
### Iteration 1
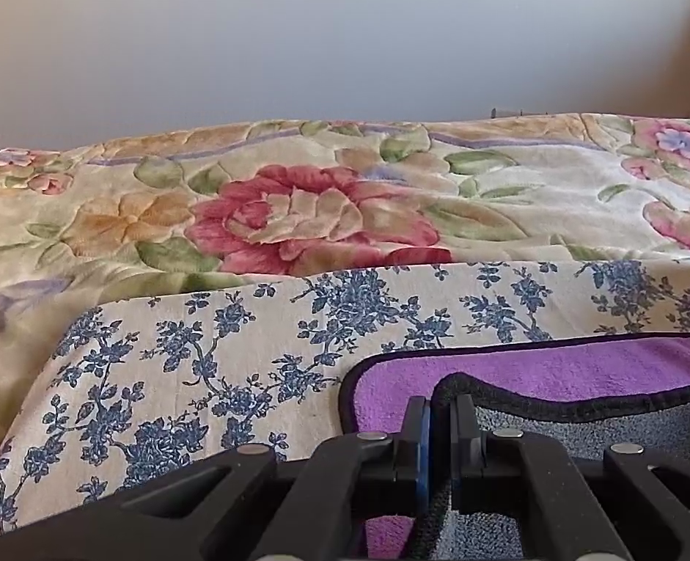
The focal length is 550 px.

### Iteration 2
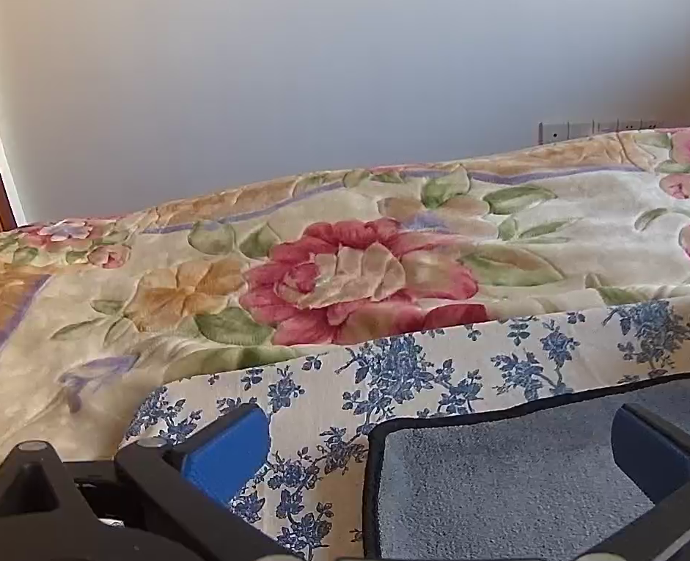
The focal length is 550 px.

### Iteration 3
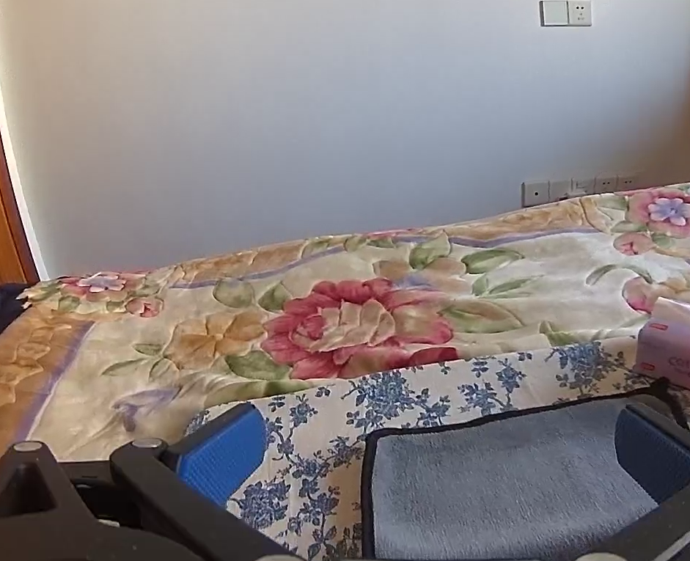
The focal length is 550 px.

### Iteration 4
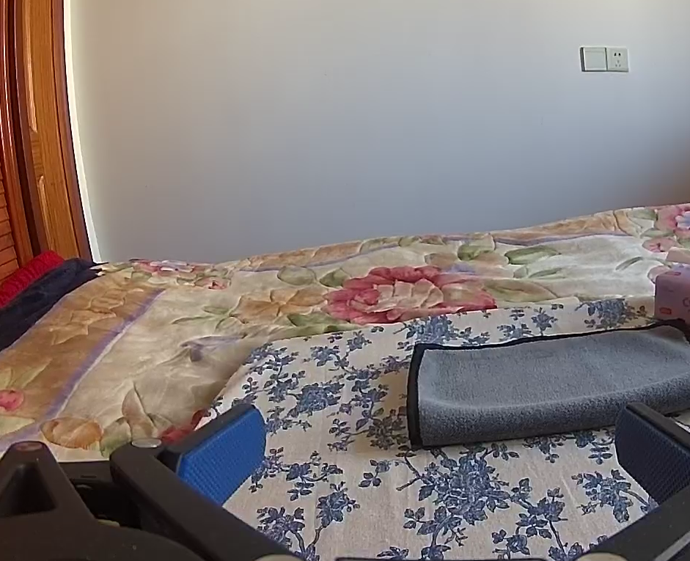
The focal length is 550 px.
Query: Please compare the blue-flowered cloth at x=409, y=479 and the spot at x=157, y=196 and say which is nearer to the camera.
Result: Closer: the blue-flowered cloth at x=409, y=479
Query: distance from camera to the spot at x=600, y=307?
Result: Maybe 625 mm.
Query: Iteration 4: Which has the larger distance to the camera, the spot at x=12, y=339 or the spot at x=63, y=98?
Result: The spot at x=63, y=98, I'd say.
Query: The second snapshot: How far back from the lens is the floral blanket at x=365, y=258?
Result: Close to 648 mm.
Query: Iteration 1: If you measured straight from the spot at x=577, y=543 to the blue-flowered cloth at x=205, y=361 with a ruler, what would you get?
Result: About 314 mm apart.
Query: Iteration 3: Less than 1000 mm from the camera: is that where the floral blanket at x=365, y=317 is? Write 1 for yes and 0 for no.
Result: 1
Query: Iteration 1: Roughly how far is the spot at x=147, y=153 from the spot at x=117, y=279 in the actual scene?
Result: I get 352 mm.
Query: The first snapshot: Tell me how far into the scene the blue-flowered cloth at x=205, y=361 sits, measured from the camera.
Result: The depth is 349 mm.
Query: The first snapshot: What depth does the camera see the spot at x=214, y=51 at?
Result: The spot at x=214, y=51 sits about 1412 mm away.
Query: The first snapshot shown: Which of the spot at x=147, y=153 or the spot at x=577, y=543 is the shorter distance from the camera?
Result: That's the spot at x=577, y=543.
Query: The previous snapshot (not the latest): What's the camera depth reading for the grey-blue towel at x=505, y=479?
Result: Estimated at 419 mm.
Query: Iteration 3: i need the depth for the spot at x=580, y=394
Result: Roughly 511 mm.
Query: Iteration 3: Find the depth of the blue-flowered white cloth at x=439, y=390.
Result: Depth: 565 mm.
